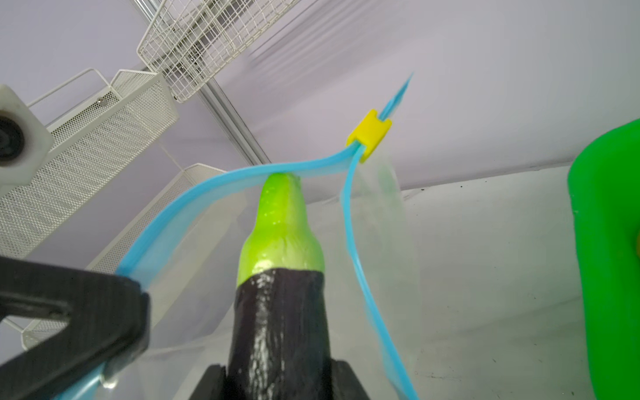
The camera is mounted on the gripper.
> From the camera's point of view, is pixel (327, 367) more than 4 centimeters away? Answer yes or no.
yes
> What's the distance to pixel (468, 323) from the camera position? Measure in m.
roughly 0.317 meters
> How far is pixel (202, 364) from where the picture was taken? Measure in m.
roughly 0.490 meters
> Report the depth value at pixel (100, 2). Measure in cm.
roughly 45.9 centimeters
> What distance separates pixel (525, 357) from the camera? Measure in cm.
roughly 27.5 centimeters
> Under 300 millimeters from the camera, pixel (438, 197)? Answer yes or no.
no
